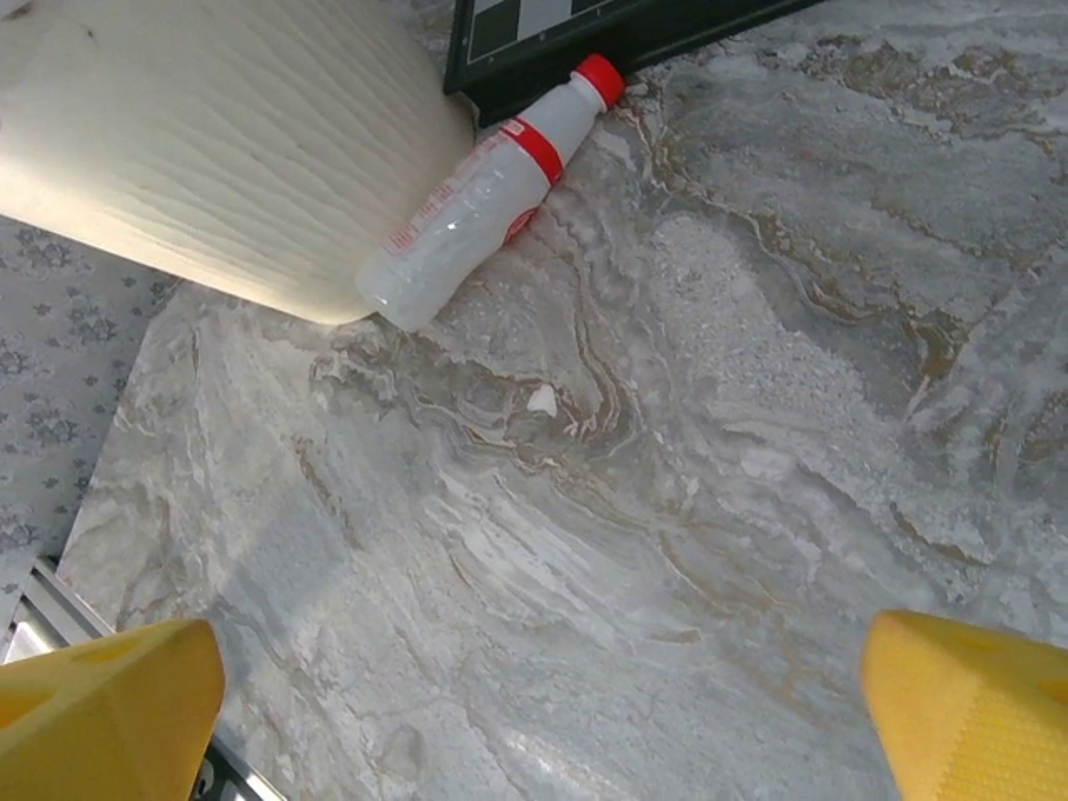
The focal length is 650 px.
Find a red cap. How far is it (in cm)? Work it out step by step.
Pixel: (594, 67)
Opposite edges: (585, 58), (620, 97)
Size in pixels = sqrt((620 - 585)^2 + (97 - 58)^2) = 52 px
True size: about 3.1 cm
Distance from the camera = focal length * true size / size in pixels = 650 * 3.1 / 52 = 38.8 cm
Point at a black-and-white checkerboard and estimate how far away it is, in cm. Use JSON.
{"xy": [506, 24], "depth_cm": 42.6}
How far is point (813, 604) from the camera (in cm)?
27.9
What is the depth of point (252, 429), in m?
0.538
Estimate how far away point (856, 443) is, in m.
0.286
